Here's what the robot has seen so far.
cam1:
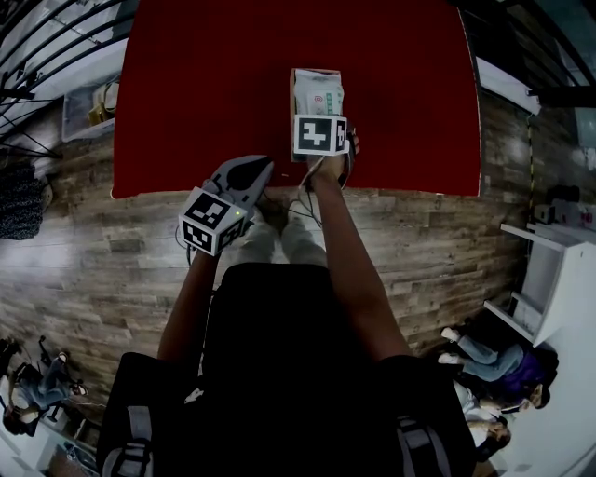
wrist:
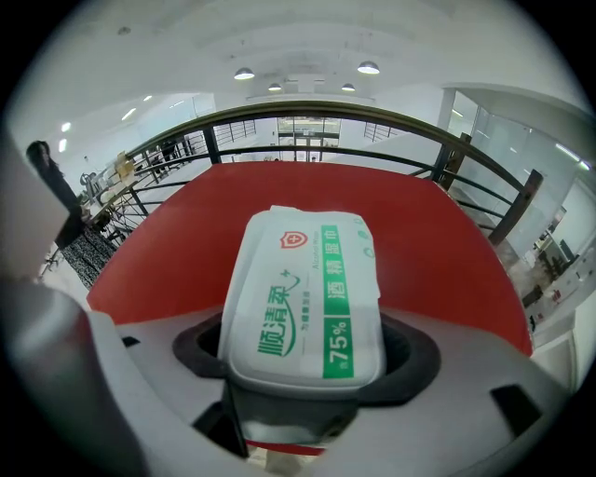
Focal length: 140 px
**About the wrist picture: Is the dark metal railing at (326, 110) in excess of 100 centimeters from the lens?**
no

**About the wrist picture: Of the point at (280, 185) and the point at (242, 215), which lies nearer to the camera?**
the point at (242, 215)

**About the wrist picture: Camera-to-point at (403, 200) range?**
39.9 centimeters

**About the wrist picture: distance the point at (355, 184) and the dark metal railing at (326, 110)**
42.0 centimeters

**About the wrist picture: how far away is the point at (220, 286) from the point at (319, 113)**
78.6 centimeters

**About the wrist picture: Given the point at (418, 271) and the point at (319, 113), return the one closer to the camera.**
the point at (418, 271)

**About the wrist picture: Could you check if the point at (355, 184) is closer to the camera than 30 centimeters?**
no

